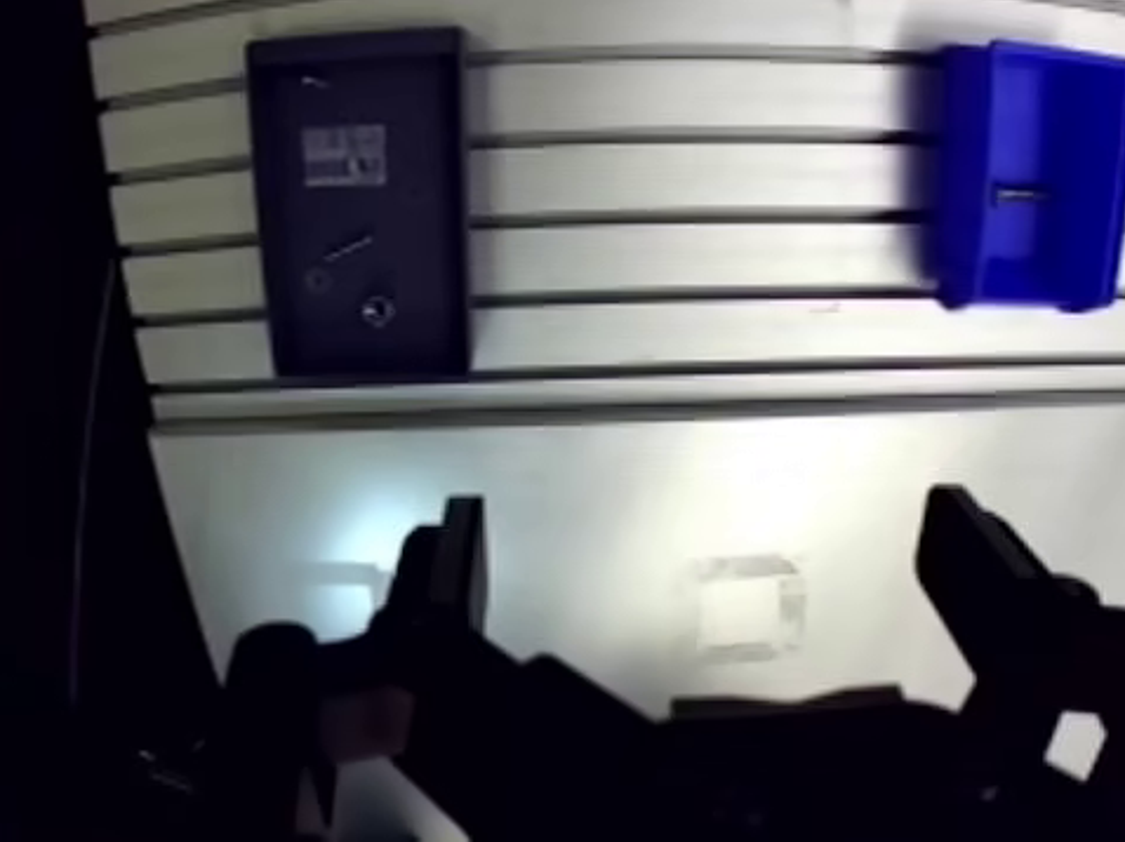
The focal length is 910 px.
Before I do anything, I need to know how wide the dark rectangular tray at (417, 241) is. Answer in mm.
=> 126 mm
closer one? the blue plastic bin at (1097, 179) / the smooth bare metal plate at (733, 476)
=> The blue plastic bin, I think.
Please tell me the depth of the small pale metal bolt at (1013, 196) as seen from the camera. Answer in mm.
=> 513 mm.
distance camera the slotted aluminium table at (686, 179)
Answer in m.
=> Roughly 0.524 m from the viewpoint.
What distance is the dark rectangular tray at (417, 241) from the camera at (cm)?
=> It's roughly 53.7 cm from the lens.
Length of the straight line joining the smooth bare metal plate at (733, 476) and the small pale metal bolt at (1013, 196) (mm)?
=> approx 264 mm
